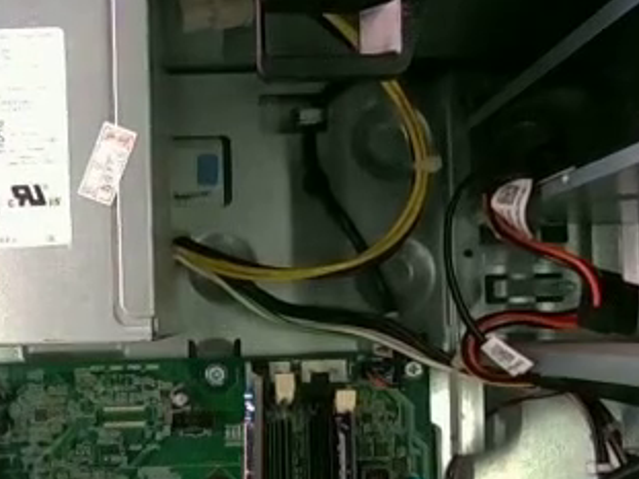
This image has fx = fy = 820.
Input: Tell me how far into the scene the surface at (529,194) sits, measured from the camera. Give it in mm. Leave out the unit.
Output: 253
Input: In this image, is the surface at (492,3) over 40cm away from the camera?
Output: Nope
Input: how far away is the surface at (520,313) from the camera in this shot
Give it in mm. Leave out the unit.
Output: 266
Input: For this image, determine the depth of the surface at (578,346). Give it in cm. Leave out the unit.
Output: 22.8
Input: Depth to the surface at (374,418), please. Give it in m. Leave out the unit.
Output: 0.301
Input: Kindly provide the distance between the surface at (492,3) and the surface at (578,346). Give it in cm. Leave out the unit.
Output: 9.6
